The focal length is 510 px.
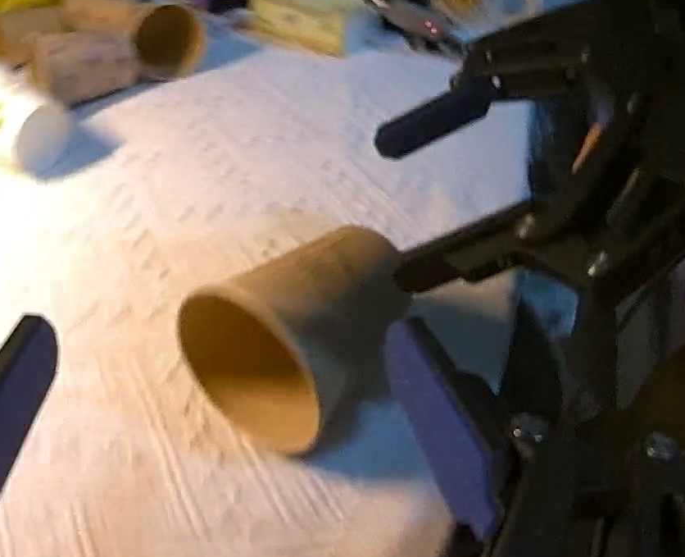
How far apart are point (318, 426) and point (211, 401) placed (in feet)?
0.175

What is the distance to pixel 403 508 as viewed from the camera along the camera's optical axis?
18.7 cm

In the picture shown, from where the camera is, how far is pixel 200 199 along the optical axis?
299 mm

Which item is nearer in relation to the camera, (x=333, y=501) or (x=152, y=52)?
(x=333, y=501)

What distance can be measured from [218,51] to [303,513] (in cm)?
43.2

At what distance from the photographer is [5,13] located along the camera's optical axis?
0.358 m

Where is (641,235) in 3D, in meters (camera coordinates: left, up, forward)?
(-0.087, 0.008, 0.126)

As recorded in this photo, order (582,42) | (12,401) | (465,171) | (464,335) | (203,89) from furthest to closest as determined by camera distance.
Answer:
(203,89) > (465,171) > (464,335) > (582,42) > (12,401)

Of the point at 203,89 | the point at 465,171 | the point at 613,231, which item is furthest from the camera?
the point at 203,89

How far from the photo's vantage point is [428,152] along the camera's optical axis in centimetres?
36.6

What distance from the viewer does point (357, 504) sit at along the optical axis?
0.608ft

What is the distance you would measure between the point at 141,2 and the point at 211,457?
42.9cm

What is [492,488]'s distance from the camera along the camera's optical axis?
0.251 ft

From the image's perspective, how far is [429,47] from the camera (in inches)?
19.41

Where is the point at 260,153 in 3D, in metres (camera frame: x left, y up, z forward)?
(0.057, 0.087, 0.339)

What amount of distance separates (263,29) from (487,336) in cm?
39.9

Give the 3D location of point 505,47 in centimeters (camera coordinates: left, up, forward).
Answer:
(-7.9, 9.9, 20.4)

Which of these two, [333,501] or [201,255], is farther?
[201,255]

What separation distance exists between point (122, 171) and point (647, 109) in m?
0.304

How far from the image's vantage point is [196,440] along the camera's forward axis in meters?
0.193

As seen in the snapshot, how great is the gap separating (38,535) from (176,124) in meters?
0.303

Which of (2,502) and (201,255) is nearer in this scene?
(2,502)

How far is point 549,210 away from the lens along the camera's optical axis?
144 millimetres
